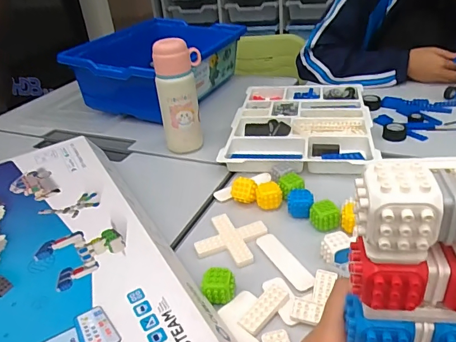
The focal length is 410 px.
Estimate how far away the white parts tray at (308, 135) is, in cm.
82.5
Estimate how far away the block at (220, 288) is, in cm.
47.4
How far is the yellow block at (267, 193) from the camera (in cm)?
61.7
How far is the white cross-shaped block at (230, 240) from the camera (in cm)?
56.6
